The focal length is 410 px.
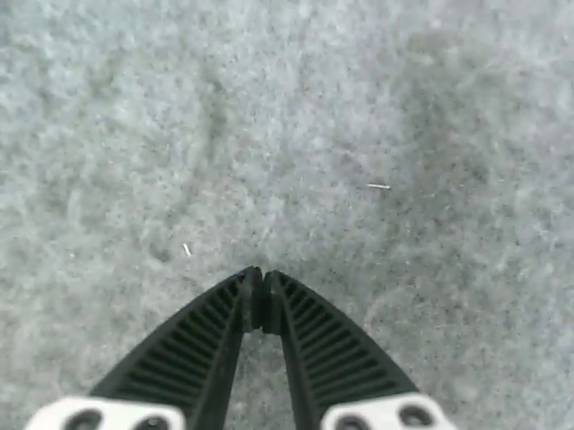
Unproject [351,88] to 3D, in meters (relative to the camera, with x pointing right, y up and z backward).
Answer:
(0.023, 0.042, -0.137)

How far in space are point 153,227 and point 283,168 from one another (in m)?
0.046

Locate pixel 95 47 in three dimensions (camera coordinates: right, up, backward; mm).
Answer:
(-58, 51, -128)

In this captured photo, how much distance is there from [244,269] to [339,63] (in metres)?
0.075

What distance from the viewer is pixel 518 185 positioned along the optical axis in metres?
0.145

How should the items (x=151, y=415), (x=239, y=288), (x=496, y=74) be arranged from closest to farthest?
(x=151, y=415) → (x=239, y=288) → (x=496, y=74)

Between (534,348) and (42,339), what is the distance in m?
0.165

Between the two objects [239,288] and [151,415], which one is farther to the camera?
[239,288]

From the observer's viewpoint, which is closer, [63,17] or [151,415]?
[151,415]

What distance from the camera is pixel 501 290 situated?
14.5cm

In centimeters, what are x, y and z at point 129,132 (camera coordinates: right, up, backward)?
(-4.8, 2.5, -12.8)

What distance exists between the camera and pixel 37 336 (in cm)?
12.6

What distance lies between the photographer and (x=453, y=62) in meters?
0.141

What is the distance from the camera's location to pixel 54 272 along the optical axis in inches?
4.96

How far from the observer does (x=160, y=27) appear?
0.130m

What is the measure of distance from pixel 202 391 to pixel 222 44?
0.103m

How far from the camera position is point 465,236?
0.143 metres

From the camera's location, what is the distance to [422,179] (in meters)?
0.141

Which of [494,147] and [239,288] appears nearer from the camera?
[239,288]

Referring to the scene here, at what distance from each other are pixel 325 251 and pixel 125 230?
0.065 m

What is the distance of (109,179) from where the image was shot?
5.03 inches

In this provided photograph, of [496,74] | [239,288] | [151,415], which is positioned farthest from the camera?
[496,74]
